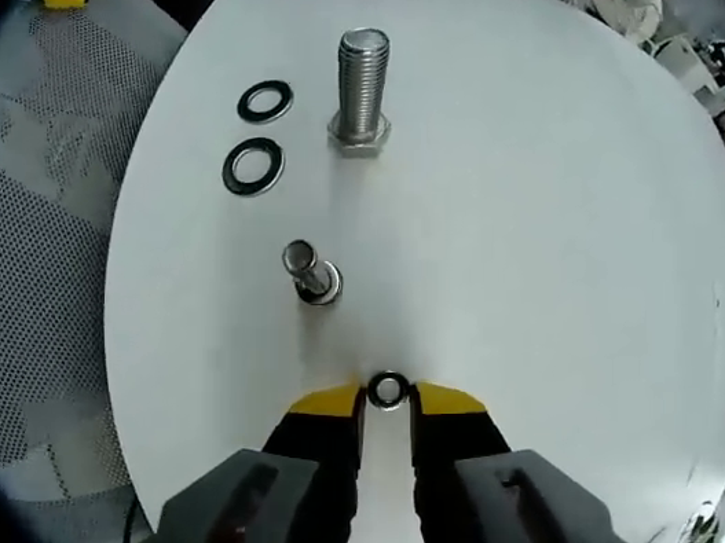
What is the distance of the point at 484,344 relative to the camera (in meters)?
0.129

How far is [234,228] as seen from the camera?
0.134 meters

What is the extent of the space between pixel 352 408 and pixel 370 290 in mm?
58

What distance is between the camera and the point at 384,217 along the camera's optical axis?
0.137 m

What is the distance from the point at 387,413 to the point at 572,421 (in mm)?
116

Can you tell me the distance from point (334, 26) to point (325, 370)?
236 millimetres

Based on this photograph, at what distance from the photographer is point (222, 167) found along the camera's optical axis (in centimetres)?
13.9

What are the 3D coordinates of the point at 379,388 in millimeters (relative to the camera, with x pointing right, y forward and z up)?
(7, 122, -52)

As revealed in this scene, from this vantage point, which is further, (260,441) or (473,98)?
(473,98)

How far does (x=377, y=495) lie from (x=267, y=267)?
0.415ft

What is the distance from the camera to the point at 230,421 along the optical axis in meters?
0.117

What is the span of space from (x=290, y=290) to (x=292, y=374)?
0.038m

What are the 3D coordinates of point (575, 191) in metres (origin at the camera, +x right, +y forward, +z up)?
(0.139, 0.147, 0.051)

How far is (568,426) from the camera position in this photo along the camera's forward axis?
0.398ft

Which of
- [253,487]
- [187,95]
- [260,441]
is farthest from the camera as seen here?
[187,95]

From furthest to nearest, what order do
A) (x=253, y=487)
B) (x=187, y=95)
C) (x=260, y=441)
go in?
1. (x=187, y=95)
2. (x=260, y=441)
3. (x=253, y=487)

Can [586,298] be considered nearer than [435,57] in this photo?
Yes

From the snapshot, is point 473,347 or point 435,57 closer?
point 473,347

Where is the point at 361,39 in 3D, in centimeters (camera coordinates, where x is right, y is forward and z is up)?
(-0.1, 7.9, 8.2)

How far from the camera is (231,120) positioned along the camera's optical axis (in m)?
0.145

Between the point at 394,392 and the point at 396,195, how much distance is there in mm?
93

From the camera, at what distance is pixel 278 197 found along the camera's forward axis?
13.7cm

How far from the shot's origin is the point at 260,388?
121 millimetres
